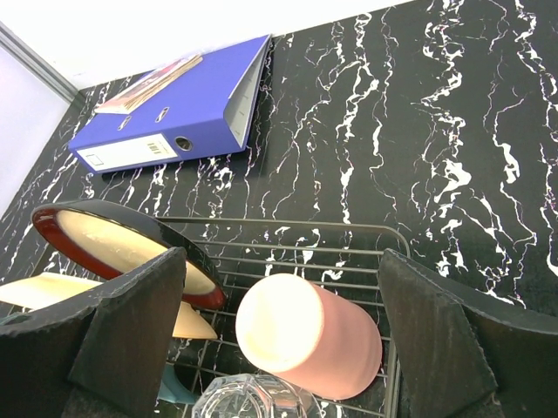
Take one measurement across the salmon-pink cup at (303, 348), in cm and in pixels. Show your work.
Actual span ≈ 6.1 cm
Edge pixels: (288, 381), (331, 292)
Span in pixels = √((331 - 288)² + (381 - 292)²) = 99 px
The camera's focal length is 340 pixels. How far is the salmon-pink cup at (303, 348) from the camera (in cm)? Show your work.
Depth = focal length · actual span / span in pixels = 340 · 6.1 / 99 = 20.9 cm
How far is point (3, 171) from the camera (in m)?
0.718
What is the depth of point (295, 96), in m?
0.543
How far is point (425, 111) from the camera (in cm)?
43.6
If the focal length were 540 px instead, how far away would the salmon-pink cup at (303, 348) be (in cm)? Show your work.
Depth = focal length · actual span / span in pixels = 540 · 6.1 / 99 = 33.3 cm
